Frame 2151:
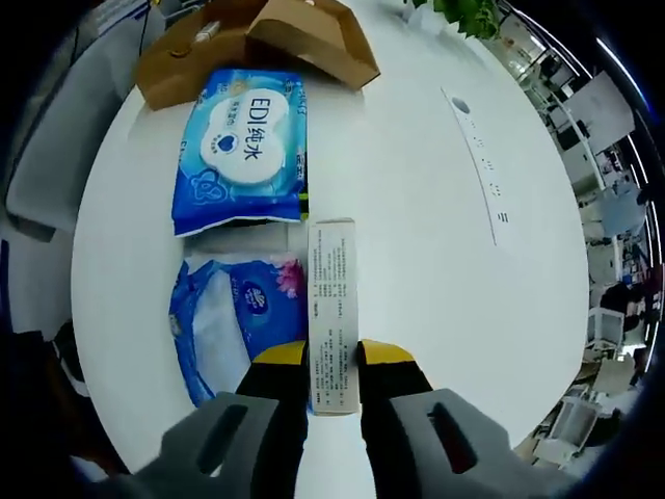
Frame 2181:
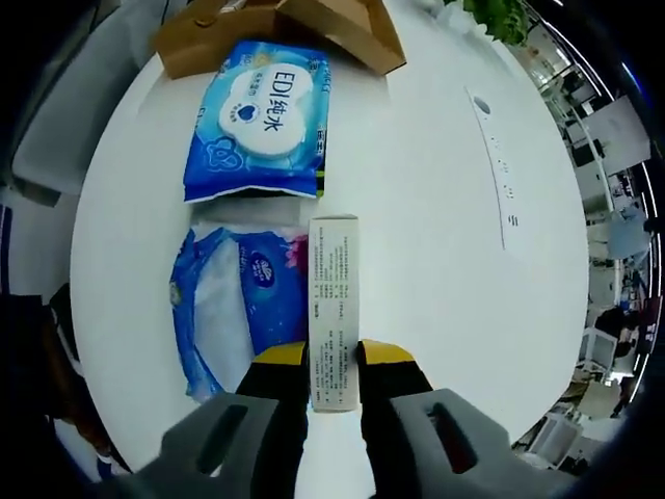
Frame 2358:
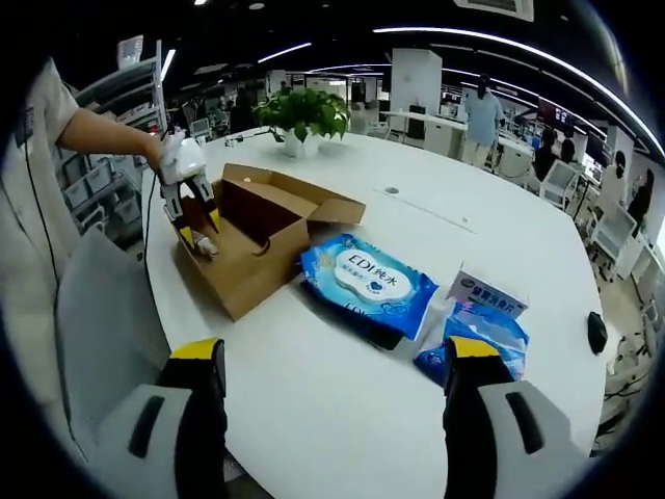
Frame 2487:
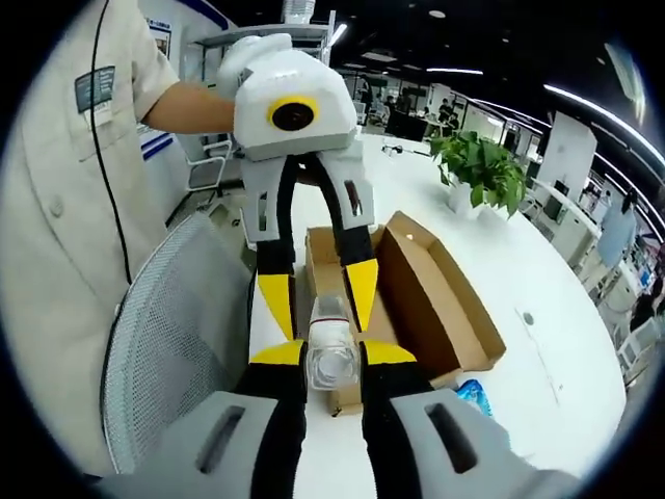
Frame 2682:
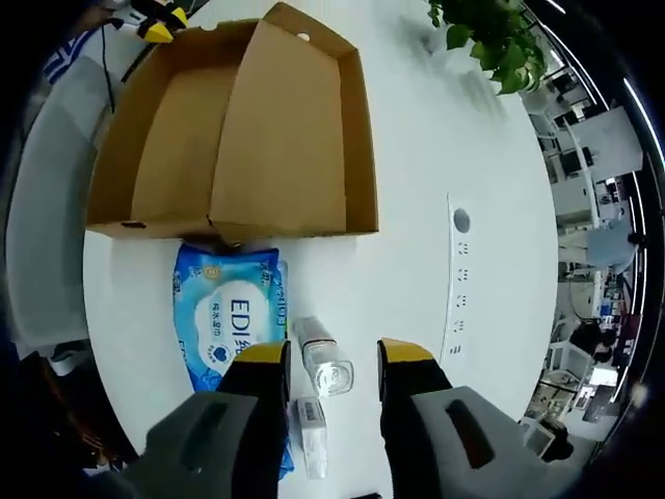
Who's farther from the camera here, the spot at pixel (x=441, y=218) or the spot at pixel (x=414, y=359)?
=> The spot at pixel (x=441, y=218).
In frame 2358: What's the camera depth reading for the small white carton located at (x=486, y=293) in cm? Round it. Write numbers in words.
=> Twenty-three centimetres.
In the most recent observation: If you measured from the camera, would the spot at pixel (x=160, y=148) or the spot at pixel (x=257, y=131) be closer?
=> The spot at pixel (x=257, y=131).
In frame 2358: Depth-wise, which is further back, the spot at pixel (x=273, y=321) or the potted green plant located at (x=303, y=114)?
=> The potted green plant located at (x=303, y=114).
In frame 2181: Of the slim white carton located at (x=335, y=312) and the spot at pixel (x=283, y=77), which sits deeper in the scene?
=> The spot at pixel (x=283, y=77).
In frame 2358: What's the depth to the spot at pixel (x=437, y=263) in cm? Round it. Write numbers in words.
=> Thirty-five centimetres.
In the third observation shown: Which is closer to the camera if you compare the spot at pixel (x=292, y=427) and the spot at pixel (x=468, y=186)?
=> The spot at pixel (x=292, y=427).
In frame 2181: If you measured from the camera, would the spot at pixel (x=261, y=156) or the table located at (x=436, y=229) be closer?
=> The spot at pixel (x=261, y=156).
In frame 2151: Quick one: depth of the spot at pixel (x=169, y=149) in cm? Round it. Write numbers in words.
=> Eighteen centimetres.
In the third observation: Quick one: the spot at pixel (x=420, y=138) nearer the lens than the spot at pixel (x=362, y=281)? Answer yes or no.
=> No.
